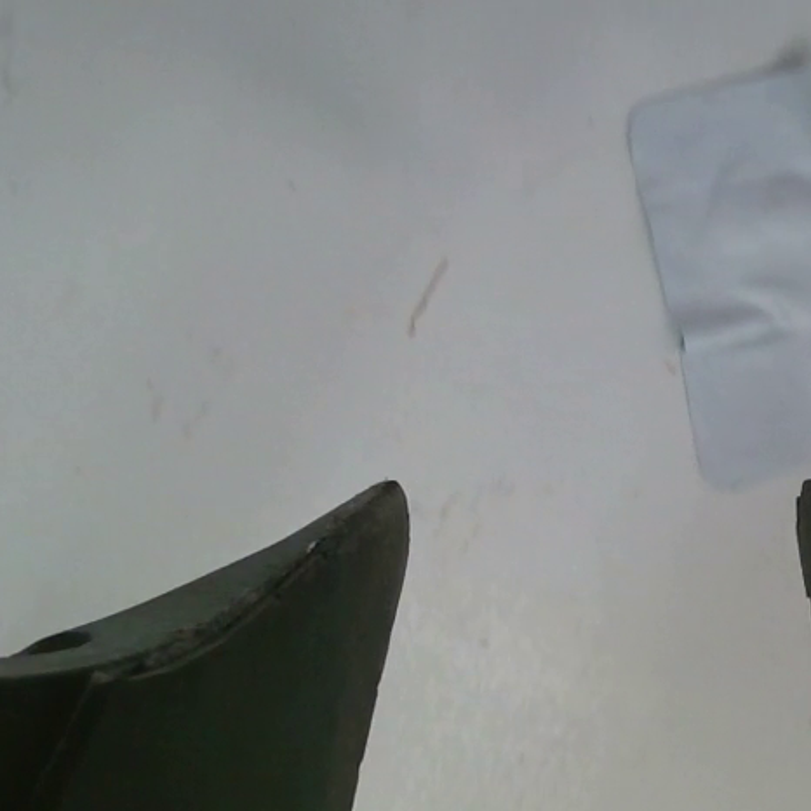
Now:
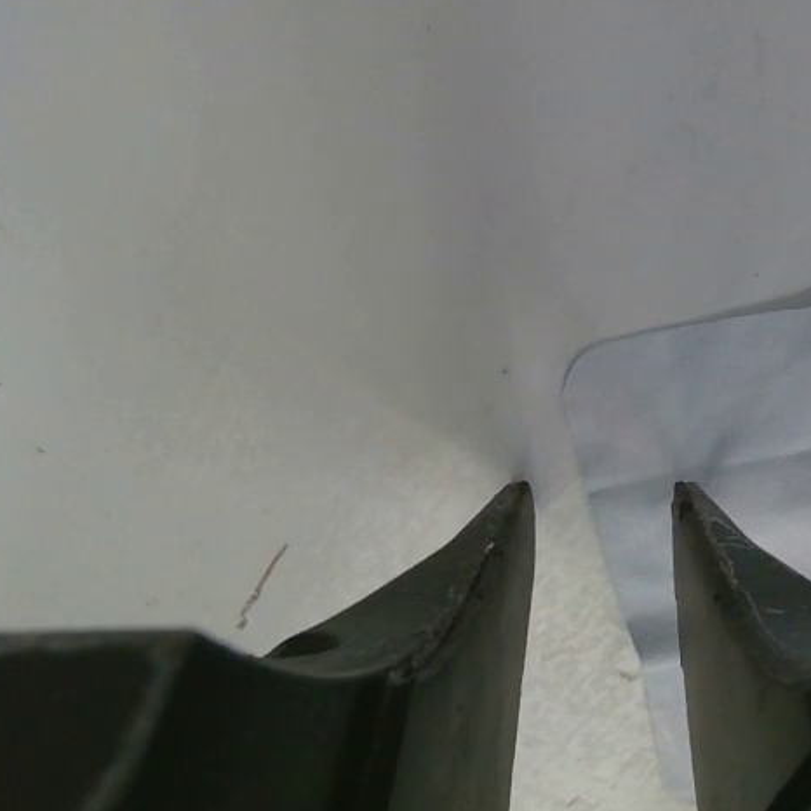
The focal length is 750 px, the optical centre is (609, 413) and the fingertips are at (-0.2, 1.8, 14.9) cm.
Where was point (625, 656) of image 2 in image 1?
[668, 346]
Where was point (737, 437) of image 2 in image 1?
[731, 166]
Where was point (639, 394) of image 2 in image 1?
[673, 135]
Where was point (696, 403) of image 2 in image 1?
[705, 144]
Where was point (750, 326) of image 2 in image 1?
[734, 91]
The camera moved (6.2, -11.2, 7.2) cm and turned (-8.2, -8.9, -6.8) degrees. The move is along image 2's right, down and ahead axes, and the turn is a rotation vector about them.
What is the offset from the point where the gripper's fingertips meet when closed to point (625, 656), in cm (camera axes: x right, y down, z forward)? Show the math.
Same point in image 1: (668, 346)
Lens distortion: small
Corrected for the turn = (668, 346) rotated by (8.2, 8.9, 6.8) degrees = (805, 248)
Parallax in y = 248 - 656 = -408 px
Pixels from centre = 248 - 413 = -165 px
Depth = (focal length * move down - pixels from centre * move ahead) / parallax = (750 * (-11.2) - (-165) * 7.2) / (-408) = (-8400 - (-1188)) / (-408) = -7212 / (-408) = 17.7 cm
Right of the camera = (x - centre x) * depth / focal length = (625 - 609) * 17.7 / 750 = 0.4 cm
Down from the camera = (y - centre y) * depth / focal length = (656 - 413) * 17.7 / 750 = 5.7 cm
From the fingertips = (right, down, depth) - fingertips = (0.4, 5.7, 17.7) - (-0.2, 1.8, 14.9) = (0.6, 3.9, 2.8) cm
Would closing now pinch that exact spot? no
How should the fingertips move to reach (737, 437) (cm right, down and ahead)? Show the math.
Same point in image 1: (731, 166)
Lens distortion: small
Corrected for the turn = (731, 166) rotated by (8.2, 8.9, 6.8) degrees = (905, 52)
Parallax in y = 52 - 437 = -385 px
Pixels from centre = 52 - 413 = -361 px
Depth = (focal length * move down - pixels from centre * move ahead) / parallax = (750 * (-11.2) - (-361) * 7.2) / (-385) = (-8400 - (-2599.2)) / (-385) = -5800.8 / (-385) = 15.1 cm
Right of the camera = (x - centre x) * depth / focal length = (737 - 609) * 15.1 / 750 = 2.6 cm
Down from the camera = (y - centre y) * depth / focal length = (437 - 413) * 15.1 / 750 = 0.5 cm
From the fingertips = (right, down, depth) - fingertips = (2.6, 0.5, 15.1) - (-0.2, 1.8, 14.9) = (2.8, -1.3, 0.2) cm
Would closing now pinch that exact spot? maybe
